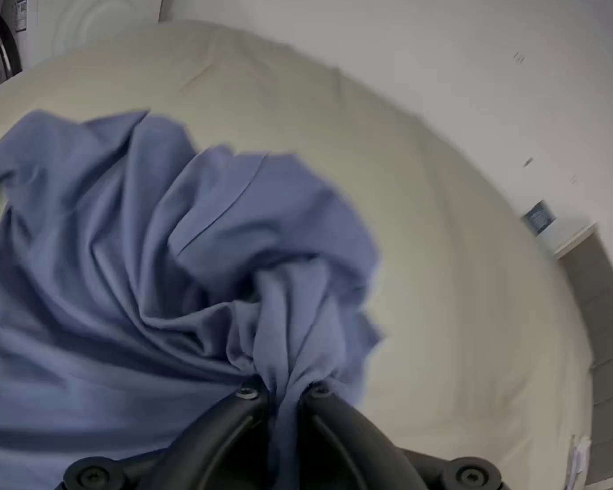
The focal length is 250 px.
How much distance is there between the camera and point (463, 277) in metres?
0.328

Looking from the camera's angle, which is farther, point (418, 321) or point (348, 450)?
point (418, 321)

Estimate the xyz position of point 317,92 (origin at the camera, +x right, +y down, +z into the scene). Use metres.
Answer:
(0.030, -0.334, 0.491)

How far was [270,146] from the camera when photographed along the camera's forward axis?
27.3cm

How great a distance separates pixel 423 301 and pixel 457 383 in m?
0.097

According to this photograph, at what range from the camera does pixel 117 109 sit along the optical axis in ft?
0.668

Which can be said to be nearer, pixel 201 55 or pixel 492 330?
pixel 492 330

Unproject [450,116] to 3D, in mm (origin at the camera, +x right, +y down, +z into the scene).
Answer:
(541, -483, 771)

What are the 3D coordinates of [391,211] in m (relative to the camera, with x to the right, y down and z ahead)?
(0.109, -0.044, 0.315)

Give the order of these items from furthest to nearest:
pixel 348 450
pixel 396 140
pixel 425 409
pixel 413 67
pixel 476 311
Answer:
pixel 413 67 → pixel 396 140 → pixel 476 311 → pixel 425 409 → pixel 348 450

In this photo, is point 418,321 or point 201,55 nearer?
point 418,321

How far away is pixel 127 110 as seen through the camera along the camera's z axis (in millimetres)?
207

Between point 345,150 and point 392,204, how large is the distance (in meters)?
0.107

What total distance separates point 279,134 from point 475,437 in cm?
42.6

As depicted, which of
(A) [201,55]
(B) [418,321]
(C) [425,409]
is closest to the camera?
(C) [425,409]

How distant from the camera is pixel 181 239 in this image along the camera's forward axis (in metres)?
0.119

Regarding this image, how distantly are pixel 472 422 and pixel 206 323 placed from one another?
0.948ft

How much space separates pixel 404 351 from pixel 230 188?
0.620 ft

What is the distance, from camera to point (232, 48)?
0.497 meters

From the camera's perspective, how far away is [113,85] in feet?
0.742

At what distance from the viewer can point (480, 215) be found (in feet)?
1.921

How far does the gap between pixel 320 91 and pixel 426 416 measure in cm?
60.9

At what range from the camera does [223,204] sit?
0.402 ft
